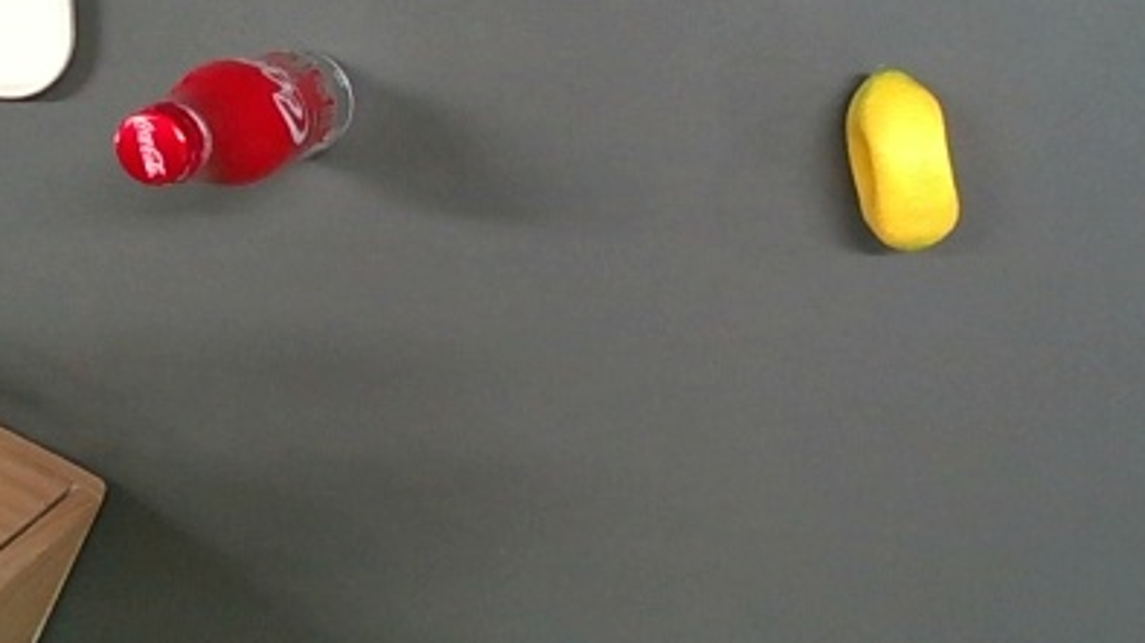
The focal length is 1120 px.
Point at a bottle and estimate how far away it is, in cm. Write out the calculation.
Position in the image: (239, 117)
Endpoints: (232, 60), (235, 182)
Span in the image = √((235 − 232)² + (182 − 60)²) = 122 px
Real span ≈ 5.0 cm
Depth = focal length × real span / span in the image = 1120 × 5.0 / 122 = 45.9 cm
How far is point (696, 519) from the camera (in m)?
0.604
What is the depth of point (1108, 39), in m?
0.534
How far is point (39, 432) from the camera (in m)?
0.607
